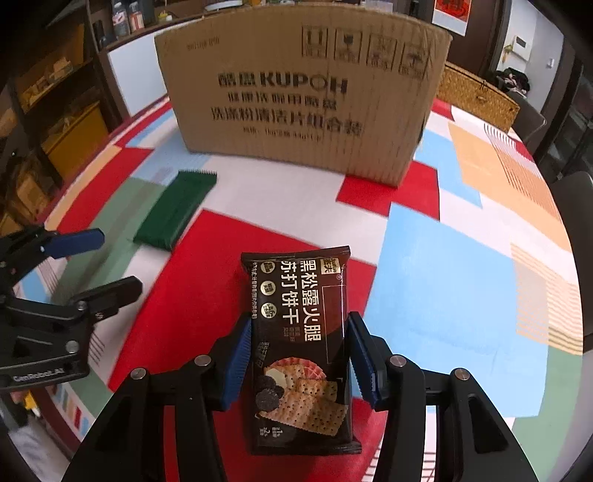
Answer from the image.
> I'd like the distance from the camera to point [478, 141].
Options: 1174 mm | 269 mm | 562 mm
269 mm
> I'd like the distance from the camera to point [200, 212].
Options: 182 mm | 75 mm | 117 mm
182 mm
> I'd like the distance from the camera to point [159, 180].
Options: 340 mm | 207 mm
207 mm
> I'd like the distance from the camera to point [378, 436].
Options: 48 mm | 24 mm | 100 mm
100 mm
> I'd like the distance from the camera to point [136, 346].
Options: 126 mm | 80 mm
126 mm
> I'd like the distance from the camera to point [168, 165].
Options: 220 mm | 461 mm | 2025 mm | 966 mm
220 mm
